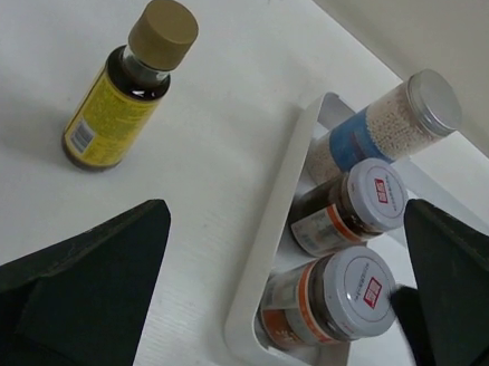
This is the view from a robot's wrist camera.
In the comparison of the yellow cap and the short red-labelled jar at [331, 300], the gripper's nearest is the yellow cap.
The tiny brown yellow-labelled bottle lies roughly 14.0 cm from the fingertips.
